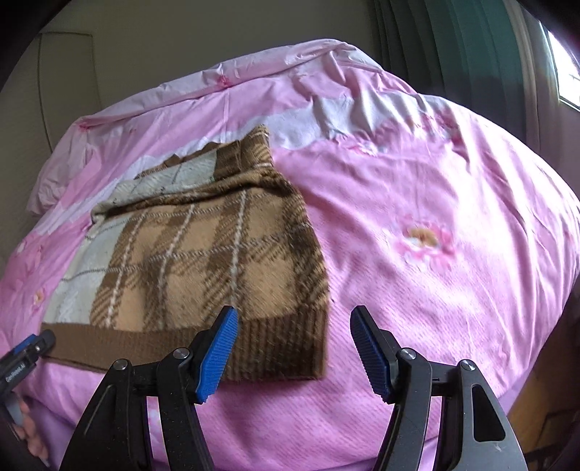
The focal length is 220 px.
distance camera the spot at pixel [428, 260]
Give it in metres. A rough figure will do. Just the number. 0.18
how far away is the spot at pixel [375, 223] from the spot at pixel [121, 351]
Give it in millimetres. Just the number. 285
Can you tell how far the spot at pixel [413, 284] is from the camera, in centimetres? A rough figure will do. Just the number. 16
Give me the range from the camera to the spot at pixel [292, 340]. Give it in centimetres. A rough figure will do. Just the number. 14
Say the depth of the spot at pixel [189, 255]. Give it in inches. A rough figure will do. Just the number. 8
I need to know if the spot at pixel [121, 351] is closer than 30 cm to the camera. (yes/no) yes
